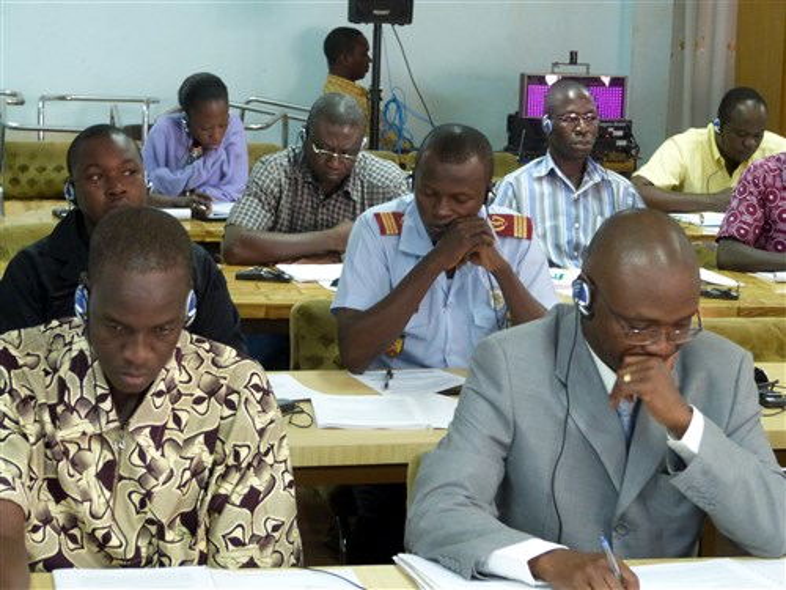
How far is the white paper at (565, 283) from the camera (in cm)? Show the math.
Edge pixels: (549, 270), (579, 270)
Actual size ~ 11.0 cm
Size in the image = 579 - 549 = 30 px
Focal length ~ 1450 px
Distance = focal length * actual size / size in the image = 1450 * 11.0 / 30 = 531.7 cm
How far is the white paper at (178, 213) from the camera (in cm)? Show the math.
Edge pixels: (162, 210), (191, 210)
Actual size ~ 13.0 cm
Size in the image = 191 - 162 = 29 px
Distance = focal length * actual size / size in the image = 1450 * 13.0 / 29 = 650.0 cm
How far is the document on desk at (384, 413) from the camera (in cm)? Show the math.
Edge pixels: (312, 410), (454, 411)
Actual size ~ 32.8 cm
Size in the image = sqrt((454 - 312)**2 + (411 - 410)**2) = 142 px
Distance = focal length * actual size / size in the image = 1450 * 32.8 / 142 = 334.9 cm
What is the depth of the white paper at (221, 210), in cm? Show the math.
Edge pixels: (207, 217), (235, 203)
Actual size ~ 14.0 cm
Size in the image = sqrt((235 - 207)**2 + (217 - 203)**2) = 31 px
Distance = focal length * actual size / size in the image = 1450 * 14.0 / 31 = 654.8 cm
